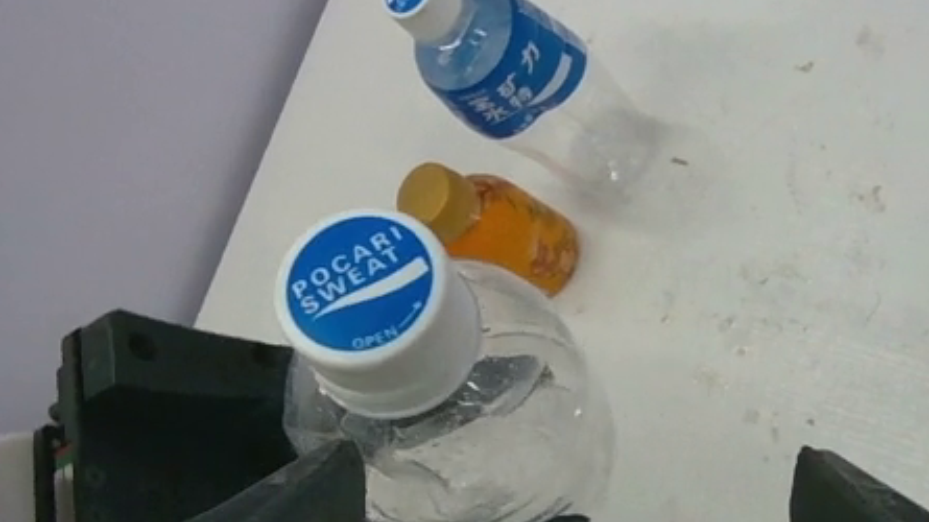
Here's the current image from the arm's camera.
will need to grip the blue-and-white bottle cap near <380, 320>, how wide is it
1.1in
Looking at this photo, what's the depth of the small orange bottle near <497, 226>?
20.7in
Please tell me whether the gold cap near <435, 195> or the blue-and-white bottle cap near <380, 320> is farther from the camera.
the gold cap
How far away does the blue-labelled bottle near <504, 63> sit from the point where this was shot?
17.5in
